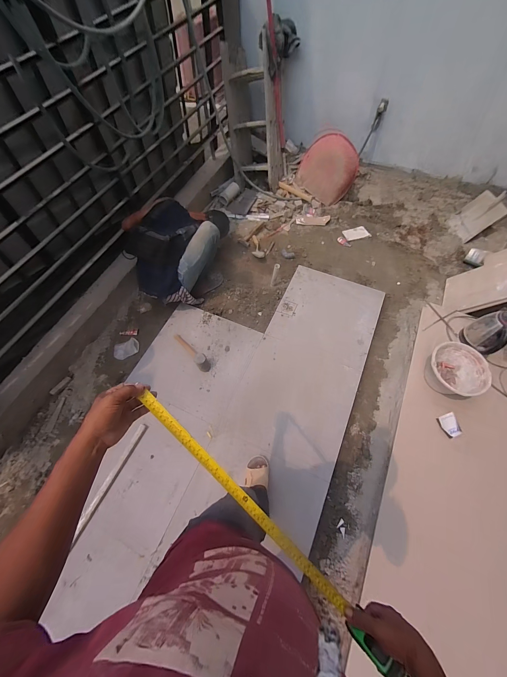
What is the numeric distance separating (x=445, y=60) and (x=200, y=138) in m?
1.578

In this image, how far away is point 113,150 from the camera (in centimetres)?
133.9

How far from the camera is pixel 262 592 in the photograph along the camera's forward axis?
11.47 inches

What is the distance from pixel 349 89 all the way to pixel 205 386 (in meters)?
2.133

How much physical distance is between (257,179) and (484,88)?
1.429 m

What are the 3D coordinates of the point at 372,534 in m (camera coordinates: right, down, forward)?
(0.499, 0.819, 1.087)

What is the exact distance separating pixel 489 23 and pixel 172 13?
1663 mm

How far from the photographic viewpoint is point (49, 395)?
4.456 ft

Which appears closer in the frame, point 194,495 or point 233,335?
point 194,495

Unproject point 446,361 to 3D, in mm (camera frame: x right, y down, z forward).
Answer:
(963, 114, 1294)

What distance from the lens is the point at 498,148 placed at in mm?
1570

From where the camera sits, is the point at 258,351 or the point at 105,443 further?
the point at 258,351

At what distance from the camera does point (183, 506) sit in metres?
1.164

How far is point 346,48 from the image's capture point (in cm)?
158.9

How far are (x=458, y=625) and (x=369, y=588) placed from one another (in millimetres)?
579

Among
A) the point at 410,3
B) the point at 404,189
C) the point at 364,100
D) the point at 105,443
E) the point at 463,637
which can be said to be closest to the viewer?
the point at 105,443

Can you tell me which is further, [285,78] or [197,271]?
[285,78]

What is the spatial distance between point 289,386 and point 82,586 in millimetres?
1169

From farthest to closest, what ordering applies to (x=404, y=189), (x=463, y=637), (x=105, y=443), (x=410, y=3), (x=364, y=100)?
(x=404, y=189), (x=364, y=100), (x=410, y=3), (x=463, y=637), (x=105, y=443)

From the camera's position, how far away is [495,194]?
168.2 cm

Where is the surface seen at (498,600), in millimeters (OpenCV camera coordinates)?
(1016, 1085, 1073)

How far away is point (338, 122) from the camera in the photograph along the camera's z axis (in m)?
1.869

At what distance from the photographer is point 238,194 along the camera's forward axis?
2.120 meters
